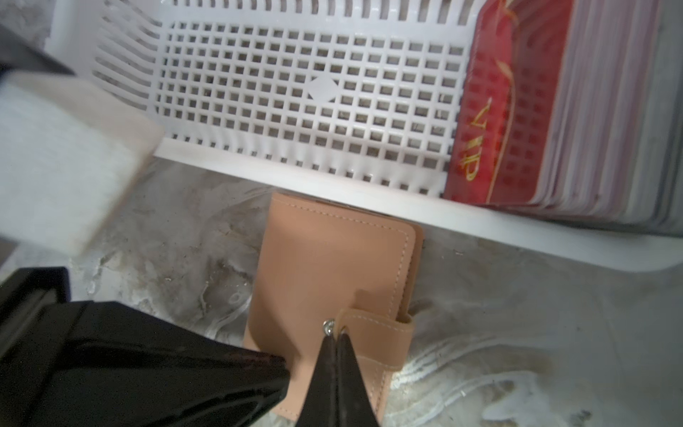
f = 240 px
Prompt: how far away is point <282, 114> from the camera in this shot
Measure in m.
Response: 0.13 m

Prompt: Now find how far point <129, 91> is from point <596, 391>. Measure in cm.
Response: 29 cm

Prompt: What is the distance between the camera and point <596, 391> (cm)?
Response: 10 cm

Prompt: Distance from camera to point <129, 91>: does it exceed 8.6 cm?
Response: Yes

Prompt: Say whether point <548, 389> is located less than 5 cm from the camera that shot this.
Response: No

